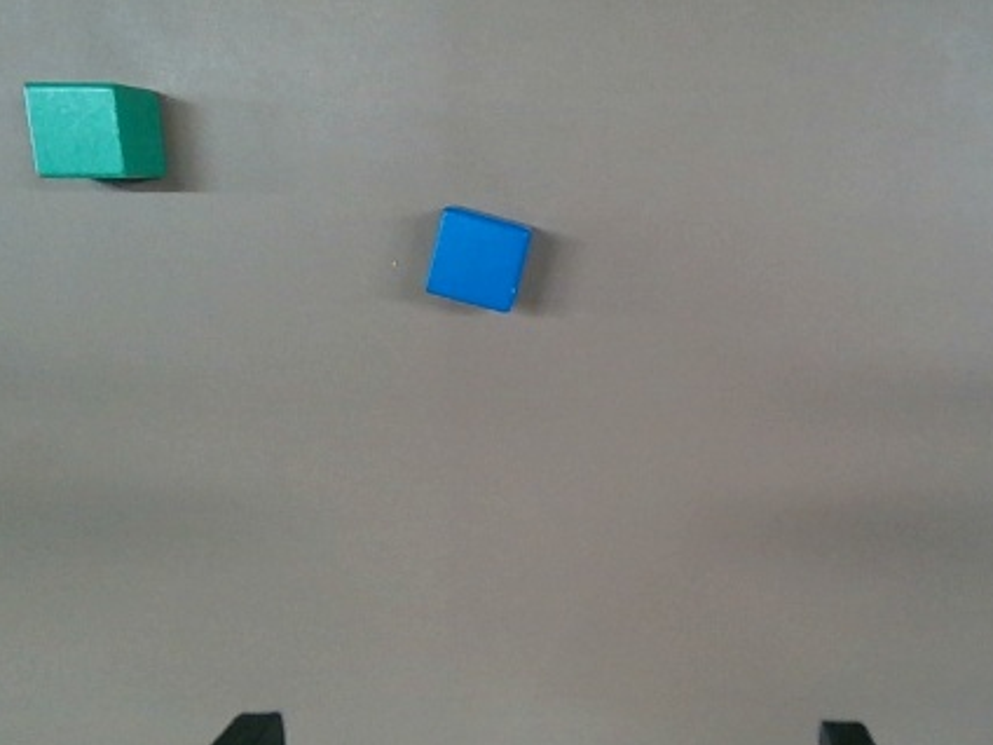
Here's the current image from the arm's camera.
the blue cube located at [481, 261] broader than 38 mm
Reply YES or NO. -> YES
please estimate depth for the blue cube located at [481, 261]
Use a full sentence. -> The camera is separated from the blue cube located at [481, 261] by 509 mm.
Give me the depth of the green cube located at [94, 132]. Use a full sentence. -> Seen from the camera, the green cube located at [94, 132] lies at a depth of 482 mm.
